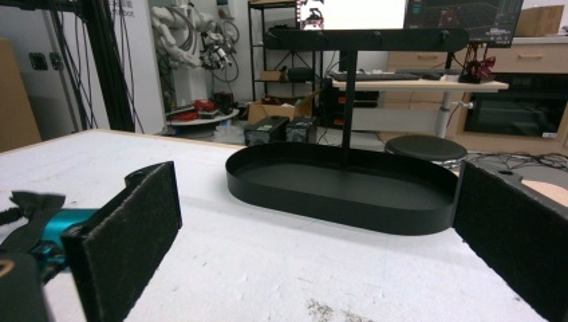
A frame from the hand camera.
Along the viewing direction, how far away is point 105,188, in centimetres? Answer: Point 105,188 sits about 39.7 cm away.
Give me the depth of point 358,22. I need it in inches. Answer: Point 358,22 sits about 63.8 in away.
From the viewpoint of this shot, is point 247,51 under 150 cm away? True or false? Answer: False
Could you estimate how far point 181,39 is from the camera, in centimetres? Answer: Around 293.0 cm.
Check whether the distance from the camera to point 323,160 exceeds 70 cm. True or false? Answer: False
